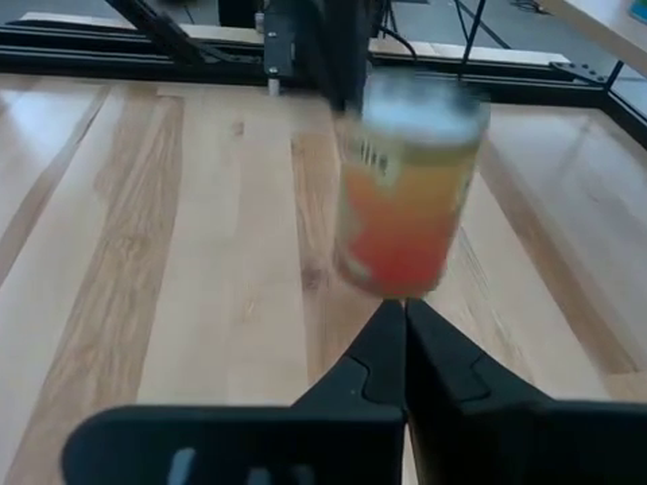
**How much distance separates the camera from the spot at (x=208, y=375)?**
24.2cm

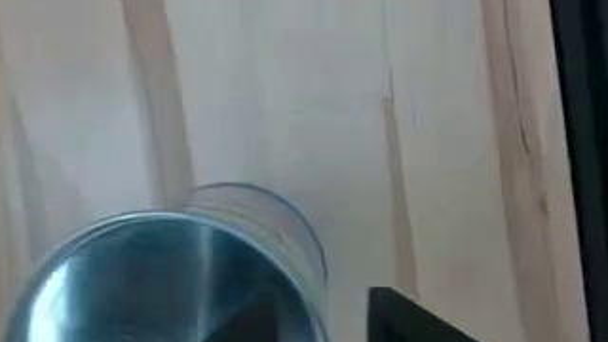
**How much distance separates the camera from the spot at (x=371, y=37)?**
21.5cm

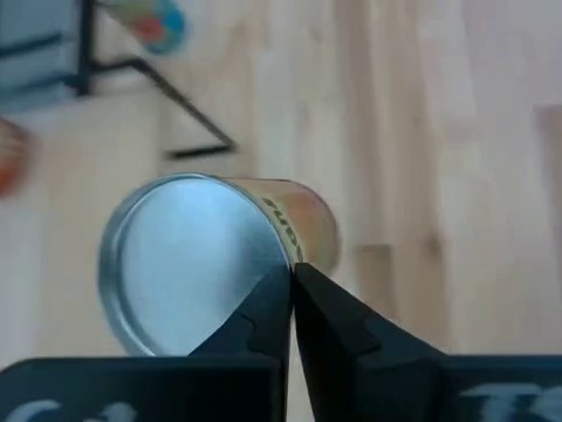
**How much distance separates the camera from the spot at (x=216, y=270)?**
12.0cm

